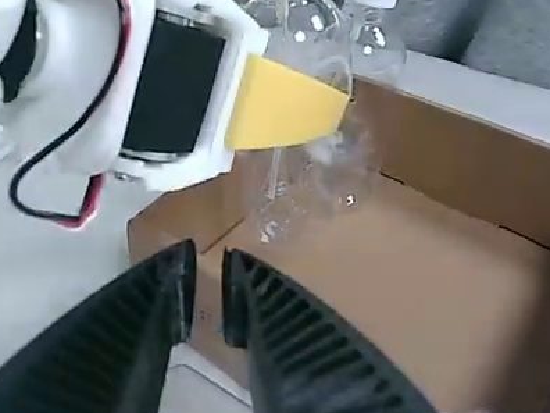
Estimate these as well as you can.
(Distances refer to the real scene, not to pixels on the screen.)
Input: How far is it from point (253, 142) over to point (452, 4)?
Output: 0.333 metres
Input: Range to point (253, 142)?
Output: 0.152 metres
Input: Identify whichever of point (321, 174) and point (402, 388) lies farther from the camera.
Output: point (321, 174)
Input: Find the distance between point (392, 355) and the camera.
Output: 0.259 metres
